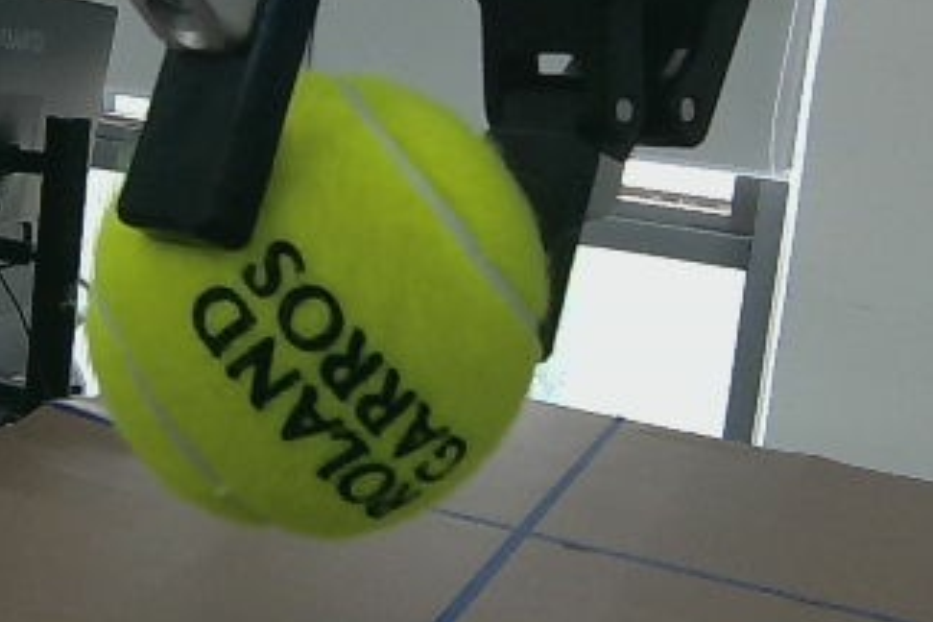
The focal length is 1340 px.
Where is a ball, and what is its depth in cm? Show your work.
Position in the image: (321, 378)
Edges: (142, 457), (513, 184)
Apparent size = sqrt((513 - 142)^2 + (457 - 184)^2) = 461 px
Physical size ≈ 6.3 cm
Distance from the camera = focal length * physical size / apparent size = 1340 * 6.3 / 461 = 18.3 cm
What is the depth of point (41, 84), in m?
1.290
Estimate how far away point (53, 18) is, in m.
1.298
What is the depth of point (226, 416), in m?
0.172
